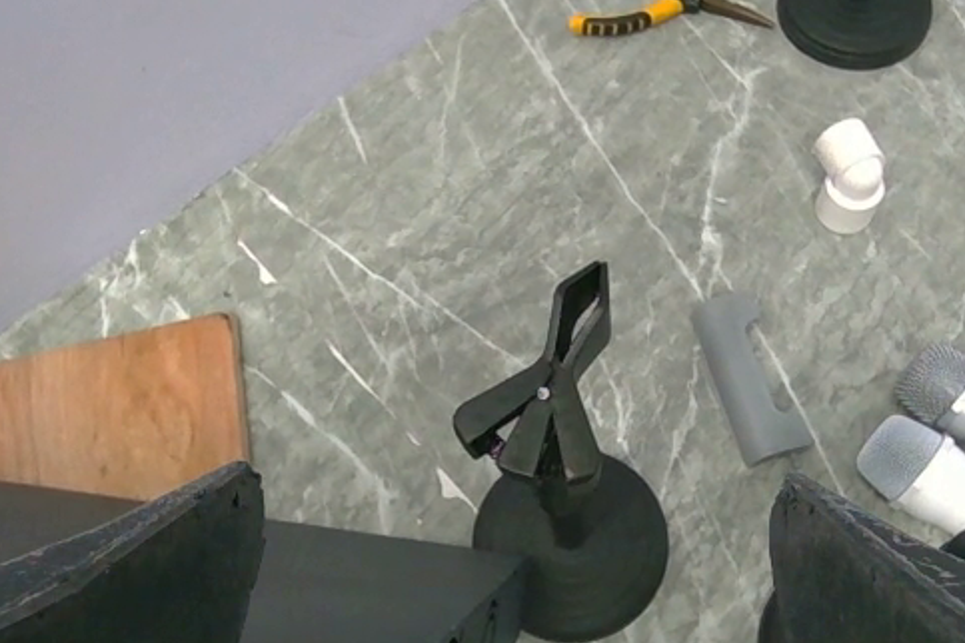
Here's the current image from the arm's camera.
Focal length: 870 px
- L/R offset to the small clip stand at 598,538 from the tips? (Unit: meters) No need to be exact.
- Right: 0.03 meters
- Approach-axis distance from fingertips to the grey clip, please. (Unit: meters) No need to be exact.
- 0.21 meters
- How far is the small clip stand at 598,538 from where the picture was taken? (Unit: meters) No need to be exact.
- 0.48 meters
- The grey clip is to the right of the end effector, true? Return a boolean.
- True
